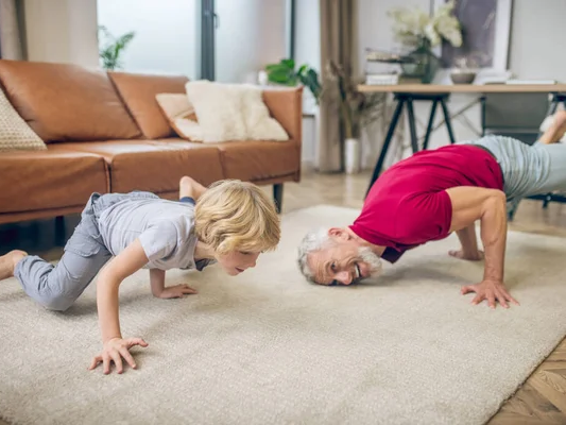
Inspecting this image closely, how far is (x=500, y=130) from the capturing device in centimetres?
361

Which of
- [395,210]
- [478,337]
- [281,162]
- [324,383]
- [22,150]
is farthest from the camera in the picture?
[281,162]

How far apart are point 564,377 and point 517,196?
1.02 metres

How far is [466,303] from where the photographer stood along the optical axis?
5.73 ft

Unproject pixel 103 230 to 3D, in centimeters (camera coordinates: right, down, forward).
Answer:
(-54, 5, 158)

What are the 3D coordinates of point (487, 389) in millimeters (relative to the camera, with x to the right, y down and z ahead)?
(465, 401, 1190)

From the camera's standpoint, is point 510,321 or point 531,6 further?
point 531,6

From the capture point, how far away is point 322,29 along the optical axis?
4.90 meters

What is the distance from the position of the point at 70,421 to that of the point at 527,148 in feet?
6.22

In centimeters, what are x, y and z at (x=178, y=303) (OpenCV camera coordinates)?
(-34, 30, 172)

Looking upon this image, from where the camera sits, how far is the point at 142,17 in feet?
13.7

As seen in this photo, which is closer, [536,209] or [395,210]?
[395,210]

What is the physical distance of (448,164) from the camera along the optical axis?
1.93 m

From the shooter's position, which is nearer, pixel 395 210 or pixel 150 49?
pixel 395 210

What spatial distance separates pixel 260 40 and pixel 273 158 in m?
2.38

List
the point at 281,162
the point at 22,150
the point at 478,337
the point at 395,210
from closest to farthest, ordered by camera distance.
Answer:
1. the point at 478,337
2. the point at 395,210
3. the point at 22,150
4. the point at 281,162

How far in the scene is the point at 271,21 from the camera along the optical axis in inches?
202

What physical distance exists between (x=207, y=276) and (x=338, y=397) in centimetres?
96

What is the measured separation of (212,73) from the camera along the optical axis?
4645mm

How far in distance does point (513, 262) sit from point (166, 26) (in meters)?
3.36

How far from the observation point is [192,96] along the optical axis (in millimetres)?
3205

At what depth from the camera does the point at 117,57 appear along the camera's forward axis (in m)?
3.90

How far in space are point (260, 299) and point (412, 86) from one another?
2390 millimetres
